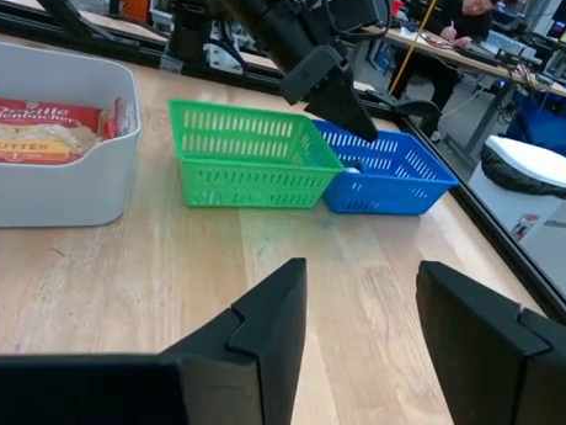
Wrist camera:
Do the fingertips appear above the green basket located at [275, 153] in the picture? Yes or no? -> no
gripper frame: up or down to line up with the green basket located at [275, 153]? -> down
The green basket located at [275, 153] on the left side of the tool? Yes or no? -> yes
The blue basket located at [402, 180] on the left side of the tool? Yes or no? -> no
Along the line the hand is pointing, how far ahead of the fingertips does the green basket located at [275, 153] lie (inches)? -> 13.8 inches
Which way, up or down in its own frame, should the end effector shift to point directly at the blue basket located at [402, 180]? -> down
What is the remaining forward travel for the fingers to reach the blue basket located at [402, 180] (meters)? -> 0.300 meters
